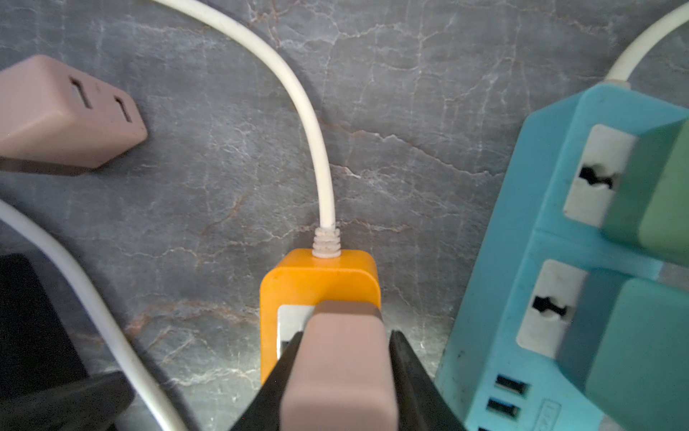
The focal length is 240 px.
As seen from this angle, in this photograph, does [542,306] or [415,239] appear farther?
[415,239]

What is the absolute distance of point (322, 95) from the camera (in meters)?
0.123

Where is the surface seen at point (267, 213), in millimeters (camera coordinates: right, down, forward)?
(-42, 3, 127)

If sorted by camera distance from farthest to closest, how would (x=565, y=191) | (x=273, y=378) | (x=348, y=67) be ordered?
(x=348, y=67), (x=565, y=191), (x=273, y=378)

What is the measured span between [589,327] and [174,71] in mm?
209

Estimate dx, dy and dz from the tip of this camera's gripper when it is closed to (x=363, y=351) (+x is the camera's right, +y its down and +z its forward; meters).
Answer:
(0.005, -0.015, -0.030)

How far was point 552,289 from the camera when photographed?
0.303 feet

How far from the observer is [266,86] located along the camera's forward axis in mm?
125

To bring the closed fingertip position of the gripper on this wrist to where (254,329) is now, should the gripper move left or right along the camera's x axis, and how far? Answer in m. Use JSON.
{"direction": "left", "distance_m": 0.049}

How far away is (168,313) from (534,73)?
0.222 meters

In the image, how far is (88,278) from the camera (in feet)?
0.430

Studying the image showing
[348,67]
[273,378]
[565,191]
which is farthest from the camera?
[348,67]

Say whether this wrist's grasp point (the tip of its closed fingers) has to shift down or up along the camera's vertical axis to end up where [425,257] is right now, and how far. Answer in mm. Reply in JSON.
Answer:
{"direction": "up", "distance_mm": 26}

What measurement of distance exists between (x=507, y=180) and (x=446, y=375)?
0.305 ft

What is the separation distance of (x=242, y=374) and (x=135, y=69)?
6.41 inches

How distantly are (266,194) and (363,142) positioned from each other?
0.056 metres

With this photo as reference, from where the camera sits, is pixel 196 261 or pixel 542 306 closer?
pixel 542 306

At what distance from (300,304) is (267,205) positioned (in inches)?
2.10

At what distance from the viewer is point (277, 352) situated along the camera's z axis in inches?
3.86

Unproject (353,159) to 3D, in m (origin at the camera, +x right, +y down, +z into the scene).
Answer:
(0.003, -0.023, 0.124)

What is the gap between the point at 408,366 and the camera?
74 millimetres

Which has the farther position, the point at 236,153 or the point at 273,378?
the point at 236,153

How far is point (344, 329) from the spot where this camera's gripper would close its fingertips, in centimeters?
2.6

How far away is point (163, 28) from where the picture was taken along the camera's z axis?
126mm

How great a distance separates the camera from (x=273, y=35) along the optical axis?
0.123 metres

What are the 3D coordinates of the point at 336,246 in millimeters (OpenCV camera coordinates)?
(-5, 17, 112)

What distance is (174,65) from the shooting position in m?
0.126
